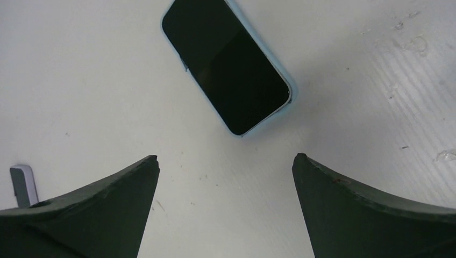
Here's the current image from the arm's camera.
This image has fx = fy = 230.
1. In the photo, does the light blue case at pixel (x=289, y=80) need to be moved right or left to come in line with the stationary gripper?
Left
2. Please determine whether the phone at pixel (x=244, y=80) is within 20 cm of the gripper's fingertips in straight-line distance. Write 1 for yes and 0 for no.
1
